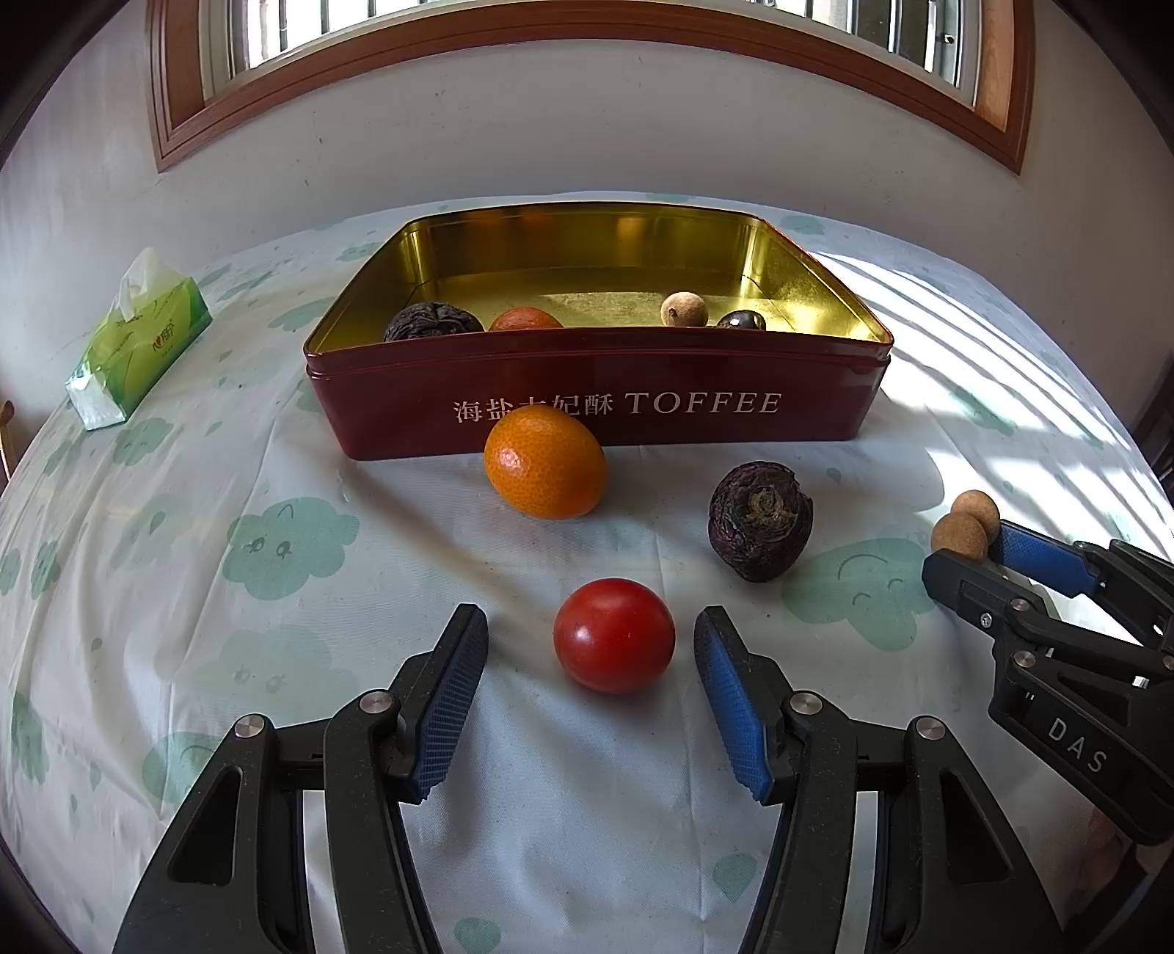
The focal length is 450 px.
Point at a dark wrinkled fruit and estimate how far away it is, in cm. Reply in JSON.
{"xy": [760, 511], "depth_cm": 12.9}
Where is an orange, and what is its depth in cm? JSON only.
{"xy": [544, 461], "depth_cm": 13.1}
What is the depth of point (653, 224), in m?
0.259
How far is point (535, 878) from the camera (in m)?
0.080
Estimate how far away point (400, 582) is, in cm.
13.3
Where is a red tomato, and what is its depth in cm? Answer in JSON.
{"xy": [613, 627], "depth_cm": 9.9}
